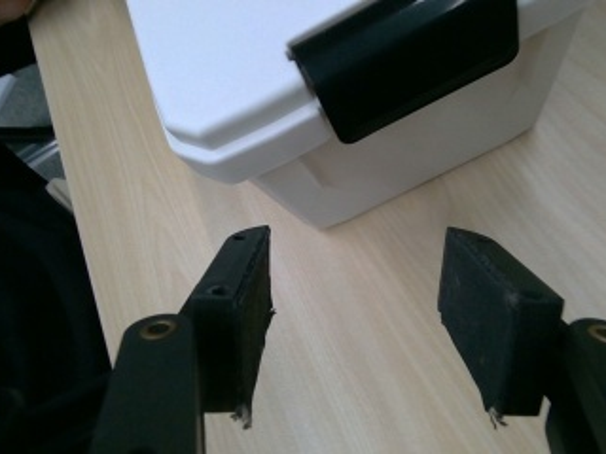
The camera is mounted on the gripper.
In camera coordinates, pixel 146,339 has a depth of 66mm.
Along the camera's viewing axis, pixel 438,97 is 137mm out.
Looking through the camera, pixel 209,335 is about 73mm away.
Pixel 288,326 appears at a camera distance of 259mm.
